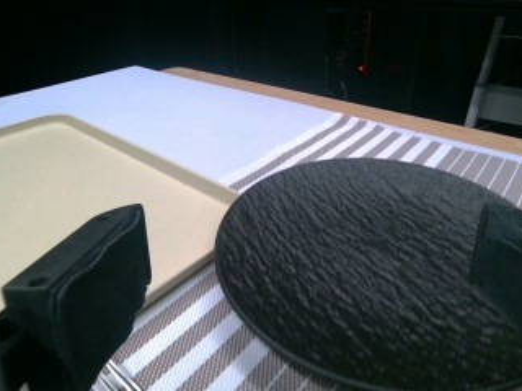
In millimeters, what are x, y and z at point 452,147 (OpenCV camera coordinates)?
(206, -52, 370)

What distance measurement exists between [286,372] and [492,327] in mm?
106

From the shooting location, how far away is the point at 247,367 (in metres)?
0.18

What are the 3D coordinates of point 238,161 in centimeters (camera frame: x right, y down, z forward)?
(-2.2, -3.5, 36.8)

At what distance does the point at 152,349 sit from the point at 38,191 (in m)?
0.22

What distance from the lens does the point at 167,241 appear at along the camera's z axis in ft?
0.87

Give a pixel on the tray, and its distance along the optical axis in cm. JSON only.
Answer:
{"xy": [38, 195], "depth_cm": 32.7}

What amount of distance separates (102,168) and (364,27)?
6.267ft

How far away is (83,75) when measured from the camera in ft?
2.89

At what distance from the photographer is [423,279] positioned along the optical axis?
0.683ft

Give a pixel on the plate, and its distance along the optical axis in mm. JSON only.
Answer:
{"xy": [372, 261], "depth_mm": 224}

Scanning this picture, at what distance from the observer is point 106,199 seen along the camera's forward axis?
316 millimetres

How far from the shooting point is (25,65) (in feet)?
2.61

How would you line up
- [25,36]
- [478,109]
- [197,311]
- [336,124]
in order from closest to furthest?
[197,311] → [336,124] → [25,36] → [478,109]

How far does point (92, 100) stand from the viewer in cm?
57.7

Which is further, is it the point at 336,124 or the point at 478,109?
the point at 478,109

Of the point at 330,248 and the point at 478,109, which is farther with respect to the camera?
the point at 478,109

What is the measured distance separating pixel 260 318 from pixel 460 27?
1799mm

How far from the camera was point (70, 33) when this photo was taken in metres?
0.84
